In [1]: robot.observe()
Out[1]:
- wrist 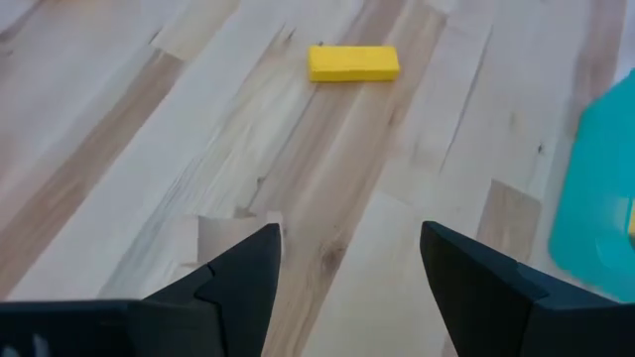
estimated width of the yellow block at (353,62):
3 cm
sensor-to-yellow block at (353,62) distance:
26 cm
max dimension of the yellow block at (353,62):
8 cm
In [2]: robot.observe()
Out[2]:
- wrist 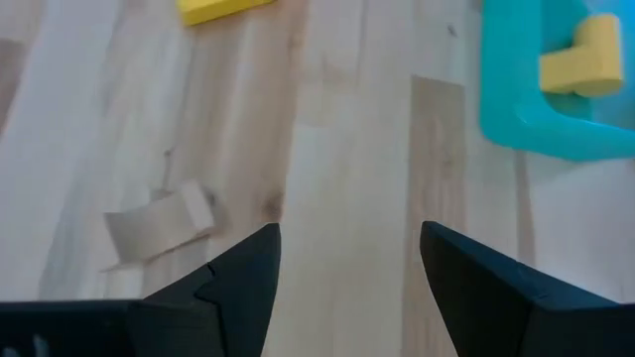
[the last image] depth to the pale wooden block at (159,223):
20 cm
